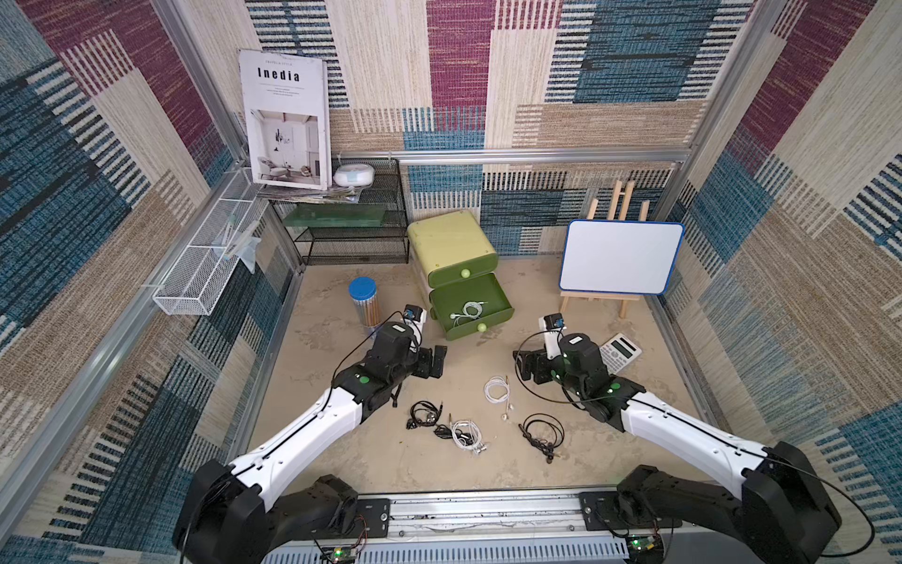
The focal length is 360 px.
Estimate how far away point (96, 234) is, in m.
0.57
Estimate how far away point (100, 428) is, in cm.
57.0
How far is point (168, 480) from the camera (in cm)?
70.5
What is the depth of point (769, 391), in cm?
76.0
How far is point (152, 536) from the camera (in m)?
0.66
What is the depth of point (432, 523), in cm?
74.7
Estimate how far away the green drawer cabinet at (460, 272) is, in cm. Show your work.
Opposite edges: (441, 212), (478, 331)
True span ~ 35.7 cm
Span in pixels = sqrt((478 - 441)**2 + (331 - 212)**2) = 125 px
Depth = focal length * true span / span in pixels = 360 * 35.7 / 125 = 102.8 cm
